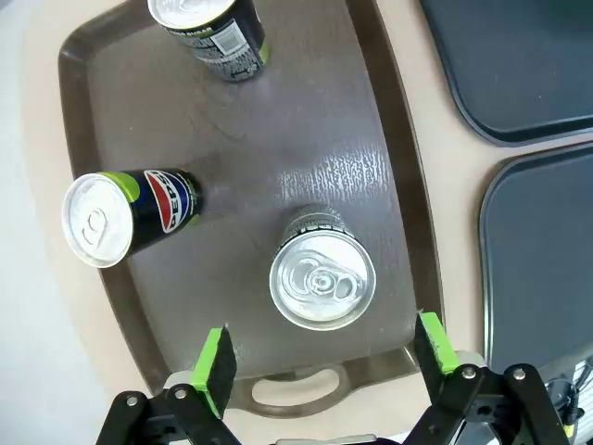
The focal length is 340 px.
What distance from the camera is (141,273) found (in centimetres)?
28.9

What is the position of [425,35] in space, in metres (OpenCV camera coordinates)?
(0.114, -0.168, 0.247)

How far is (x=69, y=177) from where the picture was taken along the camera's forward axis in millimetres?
279

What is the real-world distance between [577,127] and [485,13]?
0.15 meters

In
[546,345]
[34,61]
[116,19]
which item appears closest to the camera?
[116,19]

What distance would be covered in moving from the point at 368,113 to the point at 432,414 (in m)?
0.23

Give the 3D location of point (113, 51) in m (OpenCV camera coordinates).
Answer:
(-0.172, -0.165, 0.253)

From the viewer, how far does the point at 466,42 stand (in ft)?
0.80

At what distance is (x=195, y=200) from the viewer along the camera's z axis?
0.820ft

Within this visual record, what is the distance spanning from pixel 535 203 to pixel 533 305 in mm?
108

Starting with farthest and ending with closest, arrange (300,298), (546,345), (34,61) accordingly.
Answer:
(546,345)
(34,61)
(300,298)

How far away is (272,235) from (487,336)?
9.41 inches

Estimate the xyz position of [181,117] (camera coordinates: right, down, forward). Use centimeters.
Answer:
(-9.7, -9.3, 26.3)

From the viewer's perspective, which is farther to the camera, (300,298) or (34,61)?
(34,61)

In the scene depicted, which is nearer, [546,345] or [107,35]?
[107,35]

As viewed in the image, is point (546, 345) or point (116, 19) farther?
point (546, 345)

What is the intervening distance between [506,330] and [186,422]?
32.7 cm

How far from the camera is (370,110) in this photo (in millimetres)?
257

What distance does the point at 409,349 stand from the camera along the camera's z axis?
0.29 meters

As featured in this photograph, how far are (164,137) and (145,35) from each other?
0.335 ft

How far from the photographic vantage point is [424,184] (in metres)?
0.24

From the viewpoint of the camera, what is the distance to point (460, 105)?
249 mm

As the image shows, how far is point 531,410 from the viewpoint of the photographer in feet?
0.22
